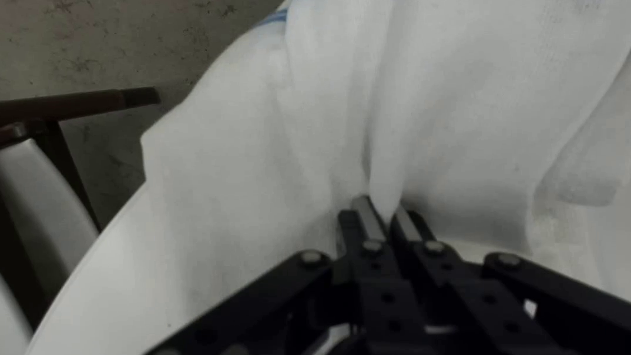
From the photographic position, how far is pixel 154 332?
0.192 m

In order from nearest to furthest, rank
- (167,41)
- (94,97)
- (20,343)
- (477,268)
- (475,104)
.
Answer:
1. (477,268)
2. (475,104)
3. (20,343)
4. (94,97)
5. (167,41)

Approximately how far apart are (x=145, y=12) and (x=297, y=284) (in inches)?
35.81

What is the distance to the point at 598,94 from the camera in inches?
6.12

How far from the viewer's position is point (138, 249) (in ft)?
0.613

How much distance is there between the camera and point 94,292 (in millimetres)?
192

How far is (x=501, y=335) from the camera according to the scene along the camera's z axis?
0.291ft

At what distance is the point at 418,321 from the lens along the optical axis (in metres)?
0.091

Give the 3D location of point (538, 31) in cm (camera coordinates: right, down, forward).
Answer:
(7.7, -5.1, 15.3)

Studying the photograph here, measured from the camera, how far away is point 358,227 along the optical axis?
15.2cm

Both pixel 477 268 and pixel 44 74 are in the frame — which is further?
pixel 44 74

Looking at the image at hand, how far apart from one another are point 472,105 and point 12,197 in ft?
1.808

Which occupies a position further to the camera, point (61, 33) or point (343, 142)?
point (61, 33)

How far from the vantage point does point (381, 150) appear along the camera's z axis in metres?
0.161

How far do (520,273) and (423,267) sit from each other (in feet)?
0.083

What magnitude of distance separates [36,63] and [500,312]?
3.525 feet

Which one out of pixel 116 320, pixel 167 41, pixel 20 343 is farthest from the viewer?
pixel 167 41

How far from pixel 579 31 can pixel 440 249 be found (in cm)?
9.1

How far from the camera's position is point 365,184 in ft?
0.566

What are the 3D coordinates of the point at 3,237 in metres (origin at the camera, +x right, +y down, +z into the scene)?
(-0.367, 0.070, 0.492)

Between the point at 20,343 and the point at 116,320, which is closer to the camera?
the point at 116,320

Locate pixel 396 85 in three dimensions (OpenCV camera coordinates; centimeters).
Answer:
(2.8, -3.3, 15.4)

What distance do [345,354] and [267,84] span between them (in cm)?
10.5
